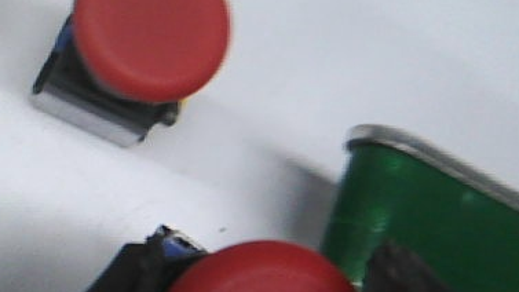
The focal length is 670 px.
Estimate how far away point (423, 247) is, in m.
0.189
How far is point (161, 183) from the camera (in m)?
0.234
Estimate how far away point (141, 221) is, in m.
0.230
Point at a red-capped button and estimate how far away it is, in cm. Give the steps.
Position in the image: (149, 19)
Edge pixels: (73, 22), (229, 22)
Apparent size = 229 - 73 = 156 px
True size ≈ 3.8 cm
Depth = focal length × true size / apparent size = 670 × 3.8 / 156 = 16.3 cm
